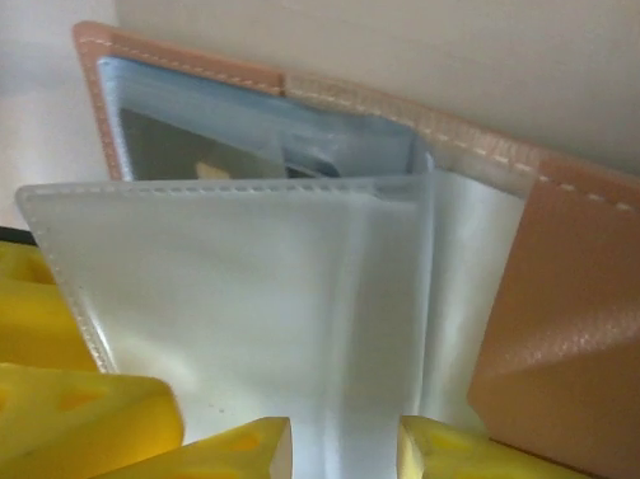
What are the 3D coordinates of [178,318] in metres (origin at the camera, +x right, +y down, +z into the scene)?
(-0.026, 0.014, 0.091)

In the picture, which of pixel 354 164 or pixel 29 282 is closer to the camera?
pixel 354 164

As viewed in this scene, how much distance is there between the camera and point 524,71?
0.191ft

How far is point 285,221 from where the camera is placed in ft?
0.251

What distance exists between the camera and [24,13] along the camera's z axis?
0.134m

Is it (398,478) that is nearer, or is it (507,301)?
(507,301)

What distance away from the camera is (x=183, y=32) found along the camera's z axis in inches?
3.77

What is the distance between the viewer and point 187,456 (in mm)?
73

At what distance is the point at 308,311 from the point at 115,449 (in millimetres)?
36

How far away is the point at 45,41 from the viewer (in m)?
0.133

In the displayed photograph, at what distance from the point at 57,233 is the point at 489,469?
0.078m

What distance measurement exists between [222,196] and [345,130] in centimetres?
2.1

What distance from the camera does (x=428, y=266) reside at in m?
0.074

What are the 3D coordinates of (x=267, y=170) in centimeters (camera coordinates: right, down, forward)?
(-0.9, -1.2, 8.6)

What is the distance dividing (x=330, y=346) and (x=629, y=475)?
0.048m

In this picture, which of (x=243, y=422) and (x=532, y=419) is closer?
(x=532, y=419)

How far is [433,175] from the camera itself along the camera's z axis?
68 millimetres

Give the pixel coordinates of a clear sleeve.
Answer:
[252,289]
